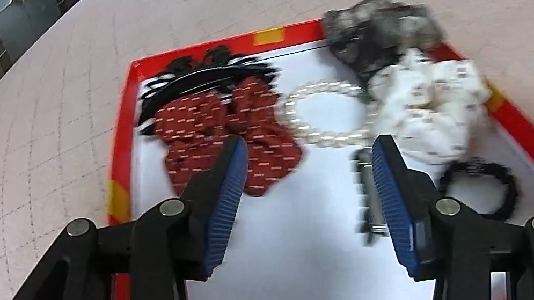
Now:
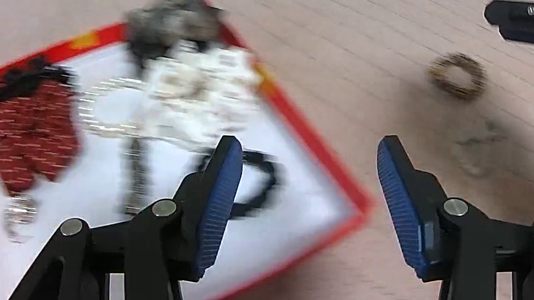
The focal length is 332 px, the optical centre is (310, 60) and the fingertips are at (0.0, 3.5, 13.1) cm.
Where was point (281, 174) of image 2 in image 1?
[520, 187]
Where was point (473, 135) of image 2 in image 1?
out of view
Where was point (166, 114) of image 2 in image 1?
[414, 125]
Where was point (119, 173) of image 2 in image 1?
[356, 188]
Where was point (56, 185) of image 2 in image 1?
[262, 201]
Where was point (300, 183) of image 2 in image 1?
out of view
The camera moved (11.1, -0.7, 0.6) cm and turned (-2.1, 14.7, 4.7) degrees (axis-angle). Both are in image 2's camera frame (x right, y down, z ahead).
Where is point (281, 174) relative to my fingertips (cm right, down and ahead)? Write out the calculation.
Match in image 1: (520, 187)
Lens distortion: too large to triangulate
Estimated depth ≈ 20.5 cm
Right of the camera ≈ -1.9 cm
Down from the camera ≈ 7.4 cm
From the fingertips = (right, down, depth) − fingertips = (-1.9, 7.4, 20.5) − (0.0, 3.5, 13.1) = (-1.9, 3.9, 7.4) cm
Would closing now pinch that exact spot? no
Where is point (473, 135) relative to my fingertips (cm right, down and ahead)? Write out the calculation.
Match in image 1: out of view, so can't triangulate
Estimated depth ≈ 25.1 cm
Right of the camera ≈ 13.8 cm
Down from the camera ≈ 6.3 cm
From the fingertips = (right, down, depth) − fingertips = (13.8, 6.3, 25.1) − (0.0, 3.5, 13.1) = (13.8, 2.8, 12.0) cm
Would closing now pinch that exact spot? no
